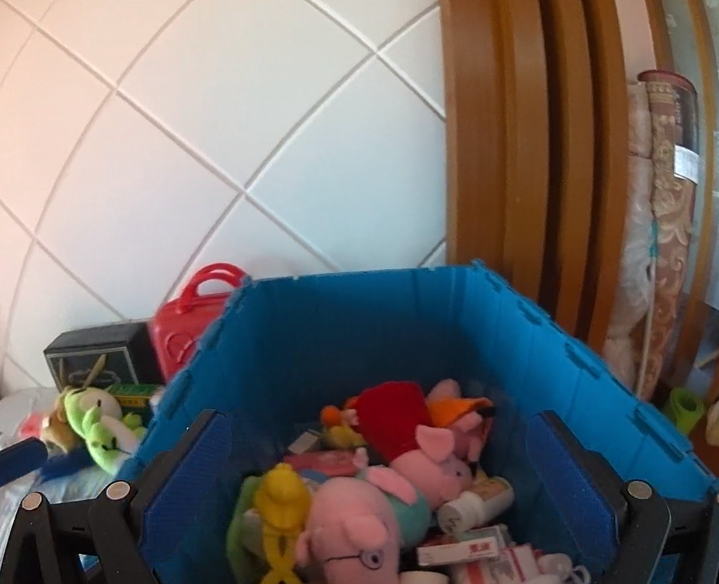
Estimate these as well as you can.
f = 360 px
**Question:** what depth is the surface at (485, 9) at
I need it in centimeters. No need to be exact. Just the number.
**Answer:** 55

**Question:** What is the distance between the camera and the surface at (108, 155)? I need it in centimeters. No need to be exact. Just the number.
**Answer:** 62

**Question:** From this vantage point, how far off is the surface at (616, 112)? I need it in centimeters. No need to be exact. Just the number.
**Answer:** 62

